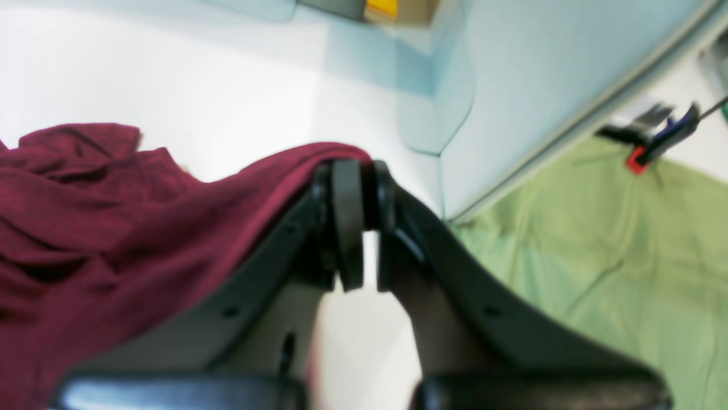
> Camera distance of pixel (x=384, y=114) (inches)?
From the lens, pixel (x=384, y=114) is about 17.6 in away.
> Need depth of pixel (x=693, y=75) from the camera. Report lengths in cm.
The range from the camera to pixel (x=693, y=75) is 82.8 cm.
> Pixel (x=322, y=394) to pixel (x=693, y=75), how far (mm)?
Going straight from pixel (x=322, y=394) to pixel (x=693, y=75) covers 1200 mm.
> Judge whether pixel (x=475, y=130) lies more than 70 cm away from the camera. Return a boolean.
False
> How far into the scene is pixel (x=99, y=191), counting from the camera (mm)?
In this image, the depth of pixel (x=99, y=191) is roughly 303 mm.
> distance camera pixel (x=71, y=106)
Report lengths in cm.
Looking through the camera, pixel (x=71, y=106) is about 33.4 cm away.
